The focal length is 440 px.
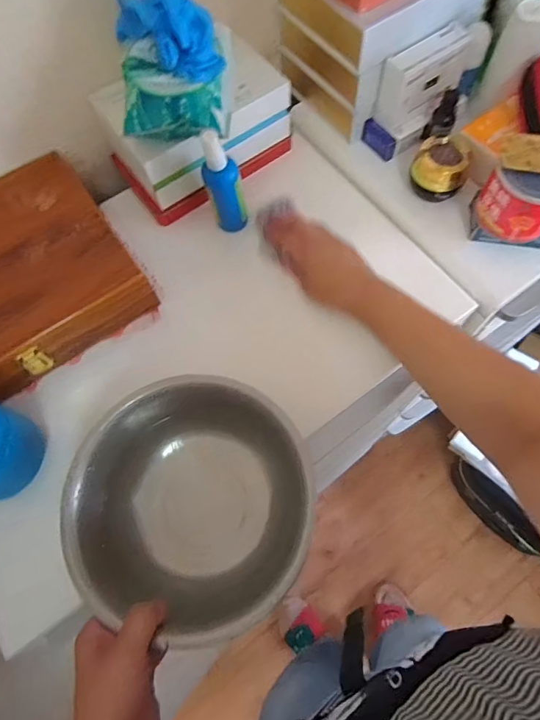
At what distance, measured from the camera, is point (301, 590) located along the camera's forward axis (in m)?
1.296

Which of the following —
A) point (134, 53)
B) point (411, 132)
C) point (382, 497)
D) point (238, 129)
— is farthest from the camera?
point (382, 497)

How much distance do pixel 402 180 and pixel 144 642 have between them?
1.856ft

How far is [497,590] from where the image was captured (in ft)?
4.025

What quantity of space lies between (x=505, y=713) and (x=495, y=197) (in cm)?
44.5

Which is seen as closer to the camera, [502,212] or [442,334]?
[442,334]

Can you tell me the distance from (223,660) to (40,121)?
1199 mm

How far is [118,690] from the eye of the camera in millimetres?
300

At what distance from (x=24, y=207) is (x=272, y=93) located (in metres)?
0.305

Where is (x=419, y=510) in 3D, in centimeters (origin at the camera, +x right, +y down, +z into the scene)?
(45.1, 45.3, 132.4)

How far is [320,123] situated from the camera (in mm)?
607

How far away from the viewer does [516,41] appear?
0.530 metres

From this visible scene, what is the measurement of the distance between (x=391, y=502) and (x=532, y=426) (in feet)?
3.470

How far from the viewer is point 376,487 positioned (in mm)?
1342

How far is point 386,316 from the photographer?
0.439 meters

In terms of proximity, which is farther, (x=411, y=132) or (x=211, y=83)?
(x=411, y=132)

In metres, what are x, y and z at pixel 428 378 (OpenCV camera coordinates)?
(0.152, 0.018, 0.420)

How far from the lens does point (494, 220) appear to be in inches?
19.00

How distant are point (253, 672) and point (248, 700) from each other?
0.197 ft

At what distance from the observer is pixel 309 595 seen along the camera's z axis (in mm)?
1290

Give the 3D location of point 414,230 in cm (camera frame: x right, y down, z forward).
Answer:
(18.0, -16.0, 54.5)

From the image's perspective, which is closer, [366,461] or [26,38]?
[26,38]

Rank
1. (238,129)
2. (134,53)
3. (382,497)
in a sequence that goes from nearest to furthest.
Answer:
(134,53) → (238,129) → (382,497)
